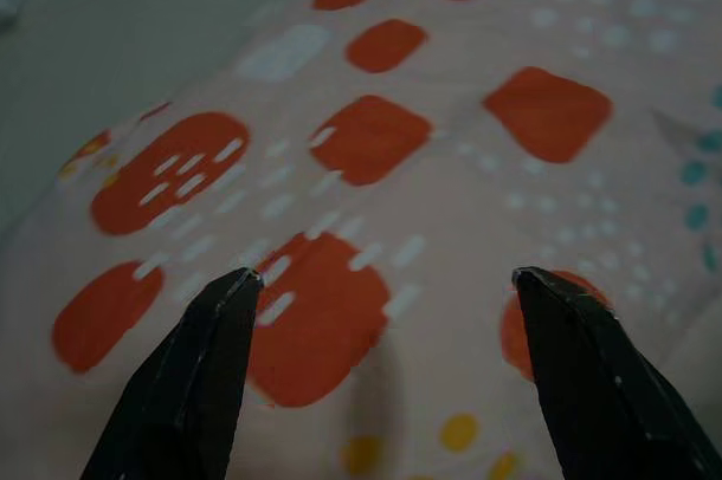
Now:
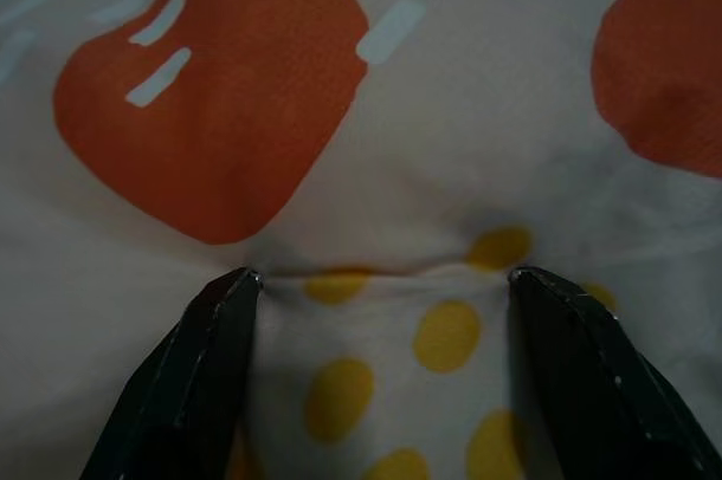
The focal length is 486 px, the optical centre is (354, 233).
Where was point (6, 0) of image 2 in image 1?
[179, 227]
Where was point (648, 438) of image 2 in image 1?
on the gripper
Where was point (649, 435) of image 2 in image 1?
on the gripper
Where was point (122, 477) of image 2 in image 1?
on the gripper
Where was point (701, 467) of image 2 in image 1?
on the gripper
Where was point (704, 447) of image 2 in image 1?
on the gripper
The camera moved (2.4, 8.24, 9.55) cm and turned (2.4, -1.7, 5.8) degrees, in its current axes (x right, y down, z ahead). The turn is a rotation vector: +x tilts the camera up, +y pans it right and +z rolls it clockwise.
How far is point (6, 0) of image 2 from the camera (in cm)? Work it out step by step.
Same point in image 1: (179, 227)
Lens distortion: small
Without the rotation = (179, 227) rotated by (-2.4, 1.7, -5.8) degrees = (196, 264)
Parallax in y = 264 - 0 = 264 px
Pixels from centre = 264 - 233 = 31 px
Depth = (focal length × move down - pixels from centre × move ahead) / parallax = (486 × 8.24 - 31 × 9.55) / 264 = (4004.64 - 296.05) / 264 = 3708.59 / 264 = 14.0 cm
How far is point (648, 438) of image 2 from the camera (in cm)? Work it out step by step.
Same point in image 1: it moves with the camera, so can't triangulate
Estimated depth ≈ 6.6 cm
